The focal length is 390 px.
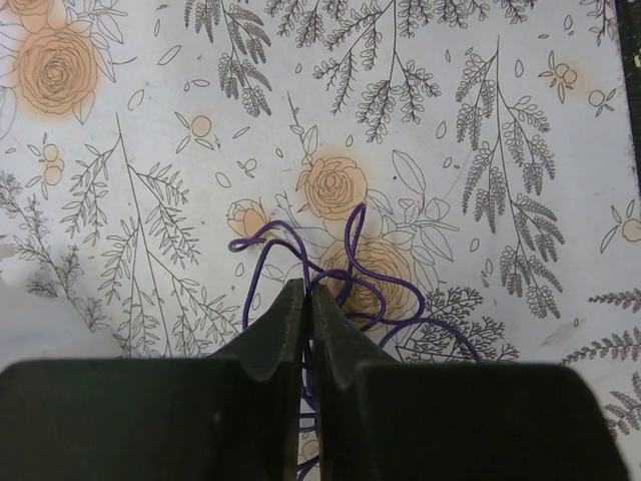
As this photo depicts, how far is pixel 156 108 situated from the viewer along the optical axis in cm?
17.4

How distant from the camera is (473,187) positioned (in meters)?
0.155

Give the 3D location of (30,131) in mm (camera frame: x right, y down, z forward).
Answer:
(-133, -53, 183)

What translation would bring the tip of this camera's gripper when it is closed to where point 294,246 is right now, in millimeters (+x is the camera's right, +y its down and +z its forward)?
(-6, -17, 18)

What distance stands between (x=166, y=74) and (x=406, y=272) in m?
0.134

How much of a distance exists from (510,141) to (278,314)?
0.114 meters

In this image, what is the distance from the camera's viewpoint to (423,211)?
0.159 metres

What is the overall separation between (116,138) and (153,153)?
2.0 cm

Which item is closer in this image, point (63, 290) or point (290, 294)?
point (290, 294)

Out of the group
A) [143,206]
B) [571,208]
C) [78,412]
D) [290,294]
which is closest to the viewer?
[78,412]

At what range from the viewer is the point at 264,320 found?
0.103 metres

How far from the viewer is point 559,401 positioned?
1.26 inches

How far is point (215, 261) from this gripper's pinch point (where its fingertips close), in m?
0.048

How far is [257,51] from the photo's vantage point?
166 mm

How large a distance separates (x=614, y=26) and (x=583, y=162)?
5.1cm

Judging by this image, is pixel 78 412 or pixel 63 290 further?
pixel 63 290

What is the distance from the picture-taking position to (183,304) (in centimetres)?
17.6

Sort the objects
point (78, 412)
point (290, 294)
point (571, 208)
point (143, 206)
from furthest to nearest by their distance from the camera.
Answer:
1. point (143, 206)
2. point (571, 208)
3. point (290, 294)
4. point (78, 412)

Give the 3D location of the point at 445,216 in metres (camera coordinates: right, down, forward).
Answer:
(0.053, -0.011, 0.157)

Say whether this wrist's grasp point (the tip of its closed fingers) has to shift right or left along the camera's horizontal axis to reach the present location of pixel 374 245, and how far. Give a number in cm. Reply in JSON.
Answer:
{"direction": "right", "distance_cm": 2.7}

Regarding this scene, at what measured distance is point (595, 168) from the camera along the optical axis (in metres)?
0.148

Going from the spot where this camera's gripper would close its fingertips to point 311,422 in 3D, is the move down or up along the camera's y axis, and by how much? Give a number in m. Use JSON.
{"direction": "down", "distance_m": 0.059}

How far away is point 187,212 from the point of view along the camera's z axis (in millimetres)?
174

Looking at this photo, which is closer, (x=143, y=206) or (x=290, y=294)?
(x=290, y=294)

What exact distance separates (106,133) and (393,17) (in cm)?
13.5

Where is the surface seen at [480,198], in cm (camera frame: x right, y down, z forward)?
(6.6, -1.8, 15.5)

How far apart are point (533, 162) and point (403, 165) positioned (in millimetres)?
50
